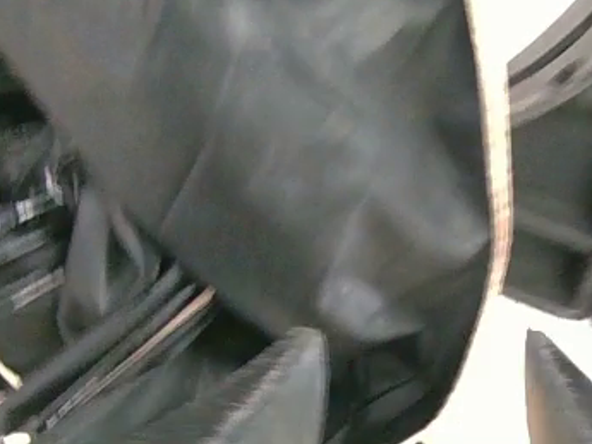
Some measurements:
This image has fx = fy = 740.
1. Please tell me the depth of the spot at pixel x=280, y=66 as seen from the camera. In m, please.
That's 0.129 metres.
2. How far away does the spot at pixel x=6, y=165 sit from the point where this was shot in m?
It's 0.192 metres away.
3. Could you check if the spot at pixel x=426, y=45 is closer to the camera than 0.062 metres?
No.
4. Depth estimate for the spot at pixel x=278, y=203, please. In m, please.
I'd estimate 0.140 metres.
